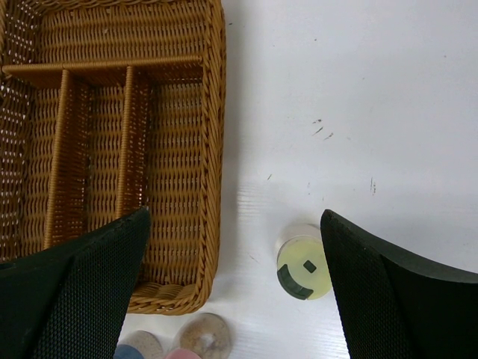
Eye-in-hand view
> Must the end effector translate rightward to align with the wicker tray at (113, 84)? Yes or no?
no
> Would the hand remain short of the wicker tray at (113, 84) following a 200 mm forward move along its axis? Yes or no?
yes
